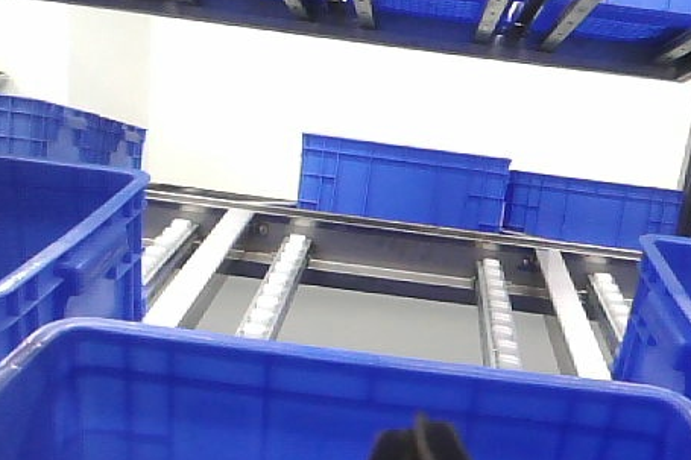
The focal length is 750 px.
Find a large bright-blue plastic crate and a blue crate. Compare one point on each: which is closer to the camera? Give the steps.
Large bright-blue plastic crate: at (350, 175), depth ≈ 152.3 cm
Blue crate: at (56, 249), depth ≈ 59.5 cm
Comparison: 59.5 < 152.3
Closer: blue crate
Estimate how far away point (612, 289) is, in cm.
111.9
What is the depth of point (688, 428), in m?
0.47
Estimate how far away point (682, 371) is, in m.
0.63
